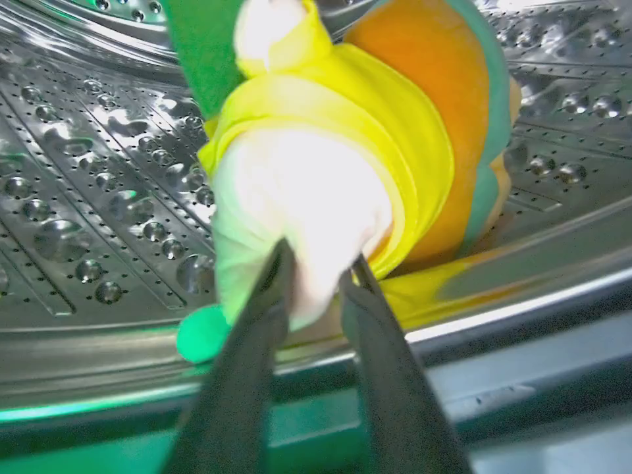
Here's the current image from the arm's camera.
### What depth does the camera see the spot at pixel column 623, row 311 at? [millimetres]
79

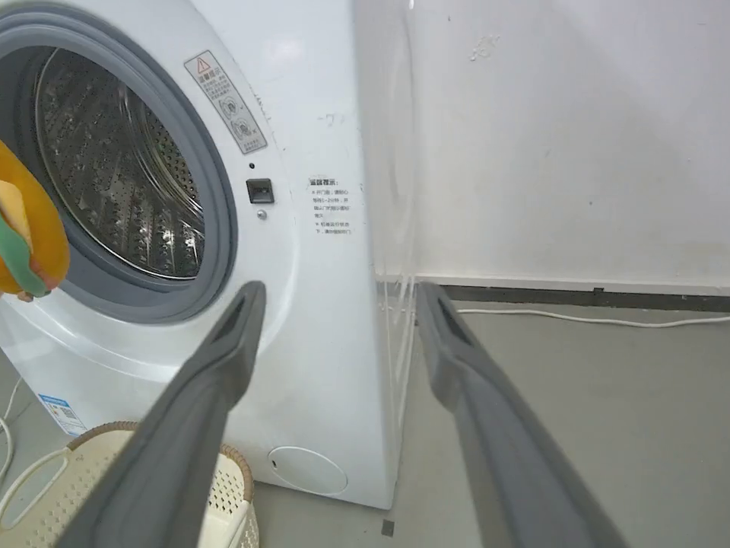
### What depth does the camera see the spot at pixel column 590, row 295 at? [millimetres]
849

